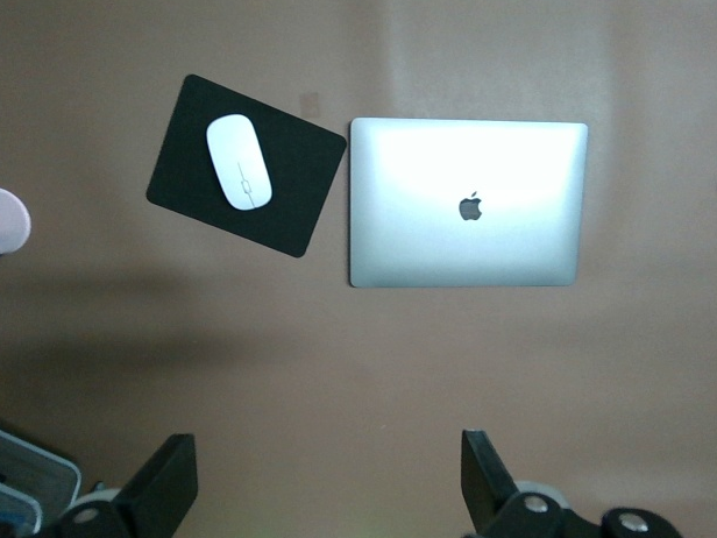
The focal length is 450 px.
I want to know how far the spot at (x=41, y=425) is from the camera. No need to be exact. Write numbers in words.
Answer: Fifty-nine centimetres.
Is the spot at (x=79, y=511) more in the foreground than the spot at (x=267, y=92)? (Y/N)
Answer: Y.
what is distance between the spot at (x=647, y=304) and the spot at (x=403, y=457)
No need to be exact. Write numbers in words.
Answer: Forty centimetres.
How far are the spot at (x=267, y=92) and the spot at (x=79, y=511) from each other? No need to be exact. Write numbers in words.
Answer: Fifty-two centimetres.
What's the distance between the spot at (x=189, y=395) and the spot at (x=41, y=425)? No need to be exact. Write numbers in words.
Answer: Twenty centimetres.
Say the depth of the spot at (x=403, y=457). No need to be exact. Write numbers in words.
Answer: Sixty-four centimetres.
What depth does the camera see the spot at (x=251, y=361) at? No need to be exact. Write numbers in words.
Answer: Sixty centimetres.
